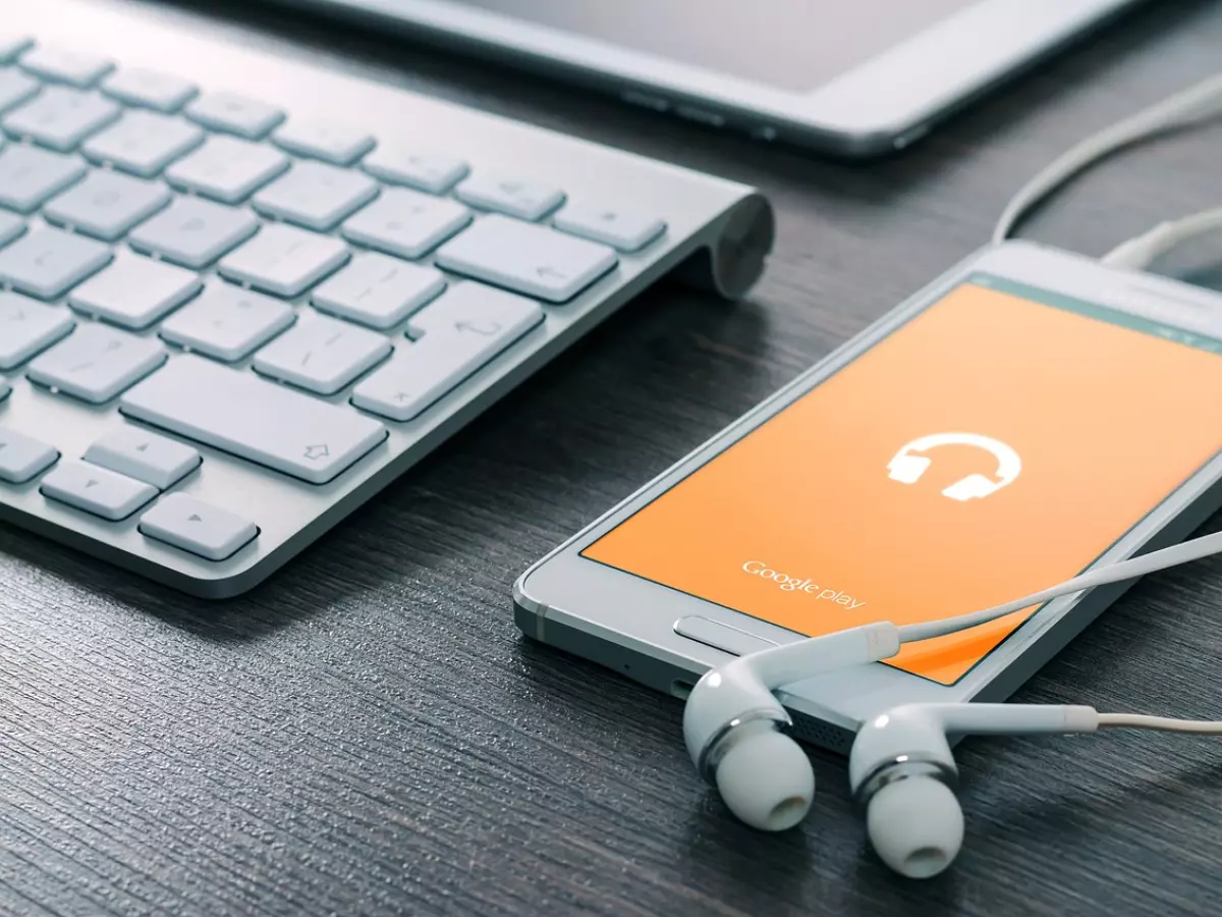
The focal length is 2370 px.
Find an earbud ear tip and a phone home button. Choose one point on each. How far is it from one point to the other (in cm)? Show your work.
Earbud ear tip: at (915, 826), depth ≈ 27.9 cm
Phone home button: at (720, 636), depth ≈ 30.8 cm
Gap in the image plane ≈ 3.0 cm
Depth gap = 30.8 − 27.9 = 2.9 cm
Distance = √(gap in the image plane² + depth gap²) = √(3.0² + 2.9²) = 4.2 cm
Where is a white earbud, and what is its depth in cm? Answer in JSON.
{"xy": [931, 775], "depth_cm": 28.2}
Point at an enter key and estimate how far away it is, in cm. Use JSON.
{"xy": [445, 348], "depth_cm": 35.3}
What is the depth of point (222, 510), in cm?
32.7
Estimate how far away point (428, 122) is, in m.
0.420
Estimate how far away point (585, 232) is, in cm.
38.1
